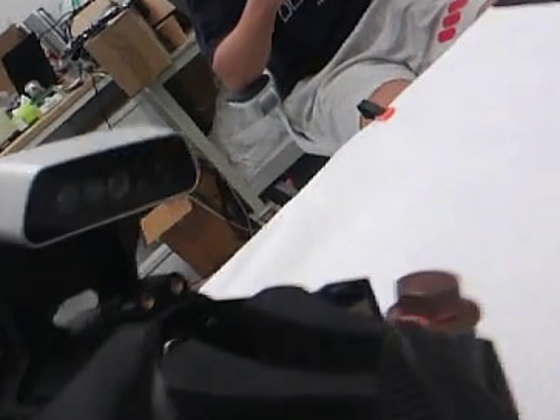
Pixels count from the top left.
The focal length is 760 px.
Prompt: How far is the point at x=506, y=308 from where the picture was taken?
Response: Roughly 0.4m.

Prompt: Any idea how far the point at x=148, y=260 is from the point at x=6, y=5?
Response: Roughly 1.3m.

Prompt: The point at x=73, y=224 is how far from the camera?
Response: Roughly 0.2m.

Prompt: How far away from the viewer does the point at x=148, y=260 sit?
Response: Roughly 3.1m.

